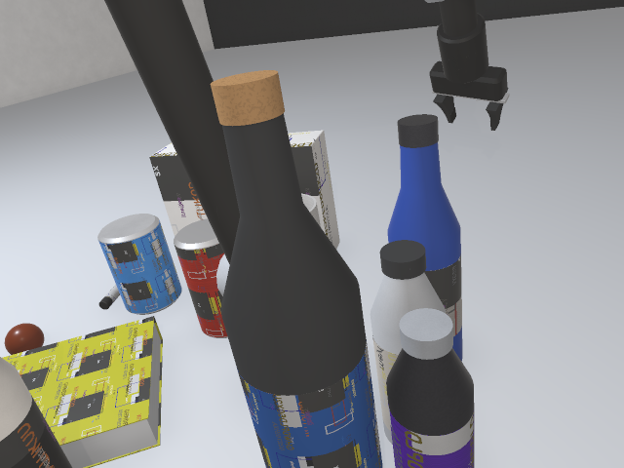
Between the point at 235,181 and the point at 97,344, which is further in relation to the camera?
the point at 97,344

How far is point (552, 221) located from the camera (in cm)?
65.8

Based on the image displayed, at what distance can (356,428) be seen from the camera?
0.271m

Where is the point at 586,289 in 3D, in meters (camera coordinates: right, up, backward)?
(0.296, -0.059, -0.521)

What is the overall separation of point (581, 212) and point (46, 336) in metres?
0.723

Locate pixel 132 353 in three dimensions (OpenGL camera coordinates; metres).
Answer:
(-0.181, -0.120, -0.487)

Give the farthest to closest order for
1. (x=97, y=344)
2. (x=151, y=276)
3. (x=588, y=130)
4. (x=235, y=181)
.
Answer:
1. (x=588, y=130)
2. (x=151, y=276)
3. (x=97, y=344)
4. (x=235, y=181)

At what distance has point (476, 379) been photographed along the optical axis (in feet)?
1.418

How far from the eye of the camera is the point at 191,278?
1.660 ft

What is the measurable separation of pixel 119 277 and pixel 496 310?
0.435 m

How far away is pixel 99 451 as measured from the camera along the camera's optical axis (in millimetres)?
409

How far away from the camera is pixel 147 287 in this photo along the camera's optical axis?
588 millimetres

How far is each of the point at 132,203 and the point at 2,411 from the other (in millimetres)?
728

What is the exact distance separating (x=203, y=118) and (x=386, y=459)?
288 millimetres

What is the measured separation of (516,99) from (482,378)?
0.991 metres

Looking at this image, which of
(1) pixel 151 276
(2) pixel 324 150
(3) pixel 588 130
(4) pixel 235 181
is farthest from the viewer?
(3) pixel 588 130

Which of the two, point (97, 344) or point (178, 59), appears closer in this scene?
point (178, 59)

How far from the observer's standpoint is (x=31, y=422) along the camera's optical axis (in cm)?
31.7

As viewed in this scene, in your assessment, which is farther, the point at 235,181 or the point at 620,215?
the point at 620,215

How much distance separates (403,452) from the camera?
0.304 meters

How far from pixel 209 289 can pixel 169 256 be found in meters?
0.128

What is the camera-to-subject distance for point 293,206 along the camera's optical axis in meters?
0.228

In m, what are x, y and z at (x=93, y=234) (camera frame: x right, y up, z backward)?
(-0.393, -0.001, -0.867)
